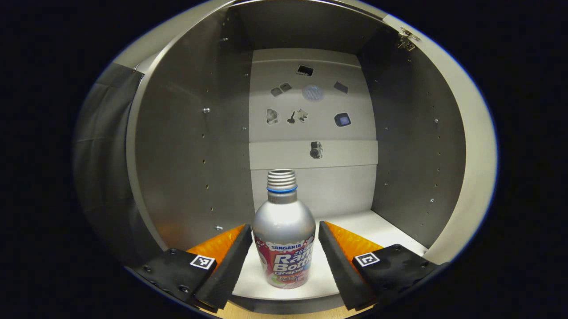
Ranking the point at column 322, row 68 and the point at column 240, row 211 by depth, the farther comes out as the point at column 322, row 68.
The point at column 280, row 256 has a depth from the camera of 10.5 cm.
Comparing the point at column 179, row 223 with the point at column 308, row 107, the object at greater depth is the point at column 308, row 107.
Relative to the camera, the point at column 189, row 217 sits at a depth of 10.9 cm.
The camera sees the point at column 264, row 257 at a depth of 11.3 cm.
